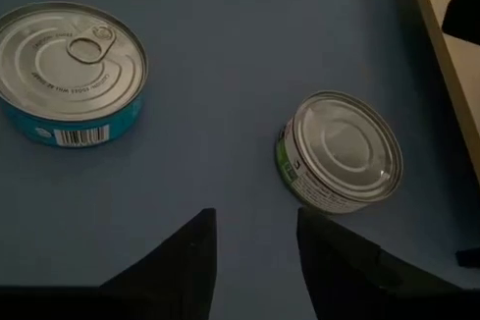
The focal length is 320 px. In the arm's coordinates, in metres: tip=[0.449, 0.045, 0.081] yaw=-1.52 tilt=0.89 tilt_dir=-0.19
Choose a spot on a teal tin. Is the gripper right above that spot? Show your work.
Teal tin: pixel (63, 61)
Going straight down, the gripper lands at: (203, 269)
Error right in the picture ≈ -0.093 m
Error up in the picture ≈ 0.103 m
Picture right, in the arm's axes = (cos(yaw), sin(yaw)) = (cos(-1.52), sin(-1.52)) = (0.051, -0.999)
Picture up, in the arm's axes = (-sin(yaw), cos(yaw)) = (0.999, 0.051)
Move = error right * picture right + error up * picture up = -0.093 * (0.051, -0.999) + 0.103 * (0.999, 0.051) = (0.098, 0.098) m
New position = tip + move = (0.449, 0.045) + (0.098, 0.098) = (0.547, 0.143) m
Length of the move = sqrt(0.098^2 + 0.098^2) = 0.139 m
Lined up (within 0.02 m)? 0.139 >= 0.02, so no
